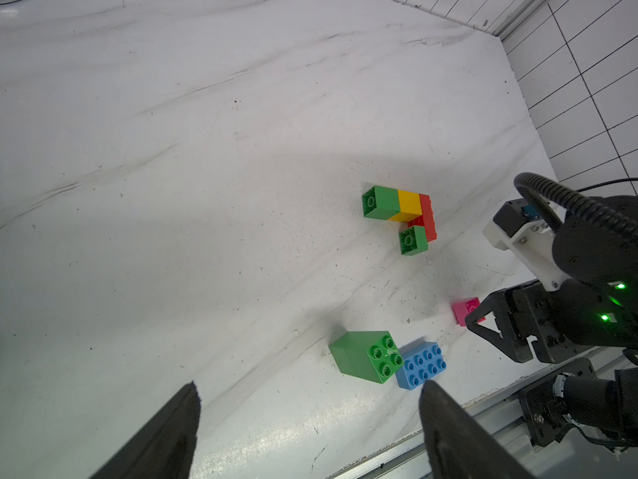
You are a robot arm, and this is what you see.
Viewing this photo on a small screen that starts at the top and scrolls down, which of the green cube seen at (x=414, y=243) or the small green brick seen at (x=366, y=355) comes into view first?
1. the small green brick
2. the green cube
2
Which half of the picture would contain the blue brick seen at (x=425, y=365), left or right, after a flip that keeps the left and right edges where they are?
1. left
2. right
2
